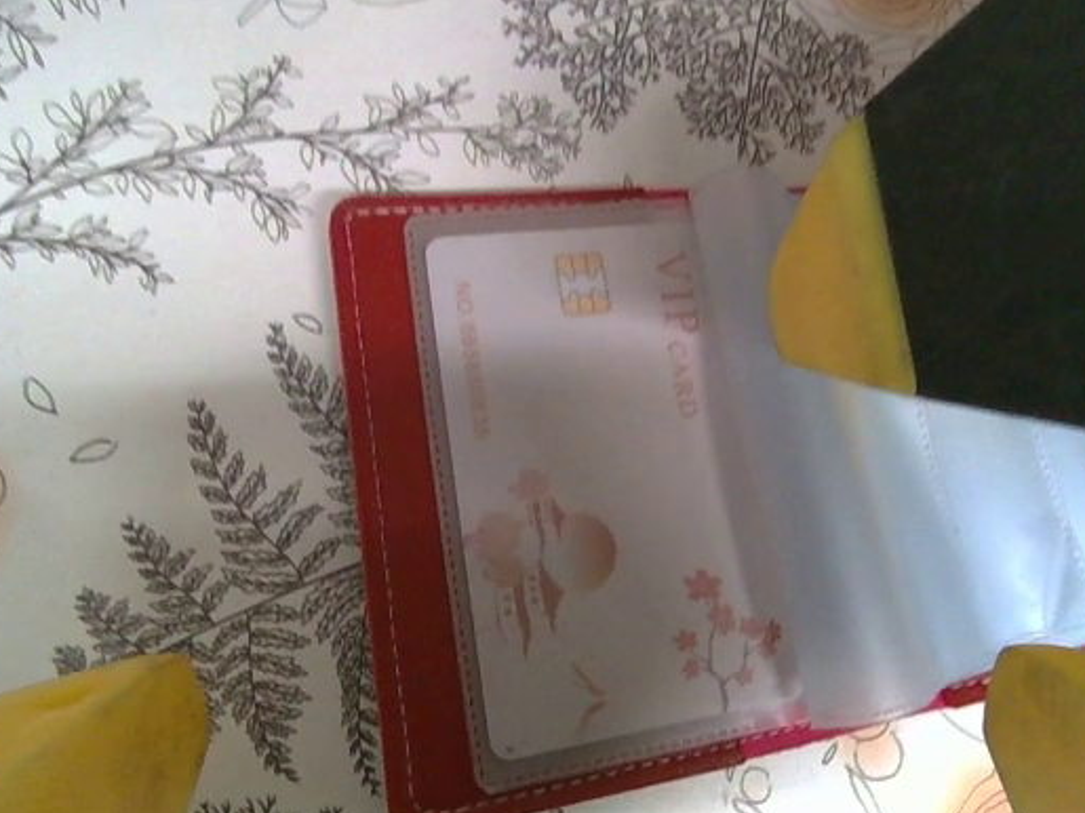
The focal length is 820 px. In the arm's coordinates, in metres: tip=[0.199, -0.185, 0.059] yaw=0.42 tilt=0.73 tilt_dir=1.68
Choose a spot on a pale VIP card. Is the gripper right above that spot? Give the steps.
Pale VIP card: pixel (624, 622)
Spot straight below the gripper: (534, 658)
Offset right in the picture ~ 0.015 m
Offset up in the picture ~ 0.004 m
Picture right, in the arm's axes = (cos(yaw), sin(yaw)) = (cos(0.42), sin(0.42)) = (0.913, 0.408)
Picture up, in the arm's axes = (-sin(yaw), cos(yaw)) = (-0.408, 0.913)
Move = offset right * picture right + offset up * picture up = 0.015 * (0.913, 0.408) + 0.004 * (-0.408, 0.913) = (0.012, 0.010) m
New position = tip + move = (0.199, -0.185) + (0.012, 0.010) = (0.211, -0.175) m
Distance to move = sqrt(0.012**2 + 0.010**2) = 0.016 m
Lined up (within 0.02 m)? 0.016 < 0.02, so yes
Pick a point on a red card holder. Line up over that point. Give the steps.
Red card holder: pixel (437, 797)
Spot straight below the gripper: (534, 658)
Offset right in the picture ~ -0.015 m
Offset up in the picture ~ -0.021 m
Picture right, in the arm's axes = (cos(yaw), sin(yaw)) = (cos(0.42), sin(0.42)) = (0.913, 0.408)
Picture up, in the arm's axes = (-sin(yaw), cos(yaw)) = (-0.408, 0.913)
Move = offset right * picture right + offset up * picture up = -0.015 * (0.913, 0.408) + (-0.021) * (-0.408, 0.913) = (-0.005, -0.025) m
New position = tip + move = (0.199, -0.185) + (-0.005, -0.025) = (0.194, -0.210) m
Distance to move = sqrt((-0.005)**2 + (-0.025)**2) = 0.025 m
Lined up to begin with (within 0.02 m)? 0.025 >= 0.02, so no
